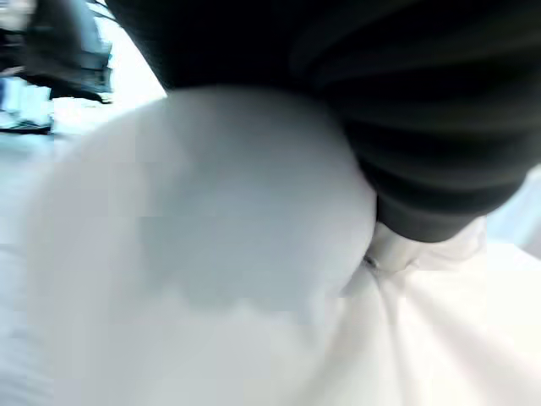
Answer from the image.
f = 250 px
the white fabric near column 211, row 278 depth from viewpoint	8.7 cm
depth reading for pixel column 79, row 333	8.9 cm
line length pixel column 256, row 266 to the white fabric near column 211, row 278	1.6 cm
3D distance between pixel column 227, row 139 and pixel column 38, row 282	8.4 cm
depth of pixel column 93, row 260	8.3 cm
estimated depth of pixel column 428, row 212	8.6 cm
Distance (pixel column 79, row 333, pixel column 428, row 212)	12.7 cm
